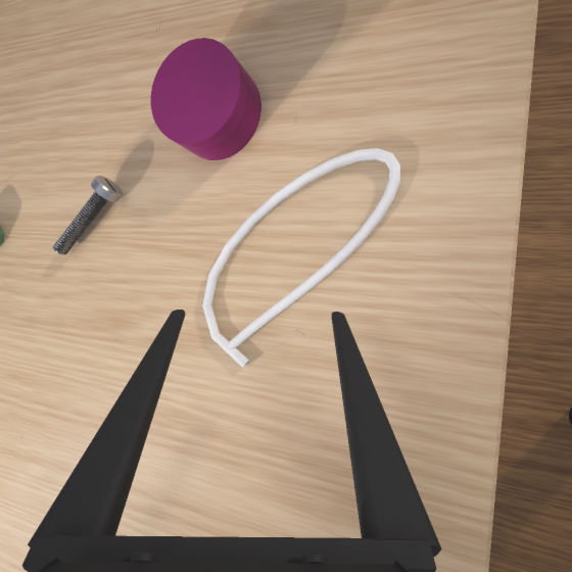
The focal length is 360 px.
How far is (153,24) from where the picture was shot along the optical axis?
0.788 ft

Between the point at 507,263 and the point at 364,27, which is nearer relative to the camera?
the point at 507,263

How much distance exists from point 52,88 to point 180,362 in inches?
8.97

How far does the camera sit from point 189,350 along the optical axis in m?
0.230

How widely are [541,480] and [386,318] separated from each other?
0.985 metres

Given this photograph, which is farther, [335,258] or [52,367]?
[52,367]

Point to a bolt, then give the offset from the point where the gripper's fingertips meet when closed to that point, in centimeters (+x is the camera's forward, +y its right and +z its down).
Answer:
(88,212), offset (9.4, -12.1, -6.1)

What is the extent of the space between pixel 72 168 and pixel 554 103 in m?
1.051

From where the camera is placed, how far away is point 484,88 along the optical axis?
0.572 feet

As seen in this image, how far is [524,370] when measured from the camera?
87.7cm

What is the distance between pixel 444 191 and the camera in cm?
18.0

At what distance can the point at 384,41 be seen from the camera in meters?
0.190

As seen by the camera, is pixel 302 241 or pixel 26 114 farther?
pixel 26 114

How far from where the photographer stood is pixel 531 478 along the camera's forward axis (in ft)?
2.859

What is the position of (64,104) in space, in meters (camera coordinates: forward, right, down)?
(0.267, -0.163, -0.134)

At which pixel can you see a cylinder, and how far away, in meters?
(205,100), 0.194 meters

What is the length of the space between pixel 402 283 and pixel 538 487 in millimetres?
998

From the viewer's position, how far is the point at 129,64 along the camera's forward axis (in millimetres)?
247

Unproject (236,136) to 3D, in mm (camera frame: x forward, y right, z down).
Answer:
(205, -28, -85)
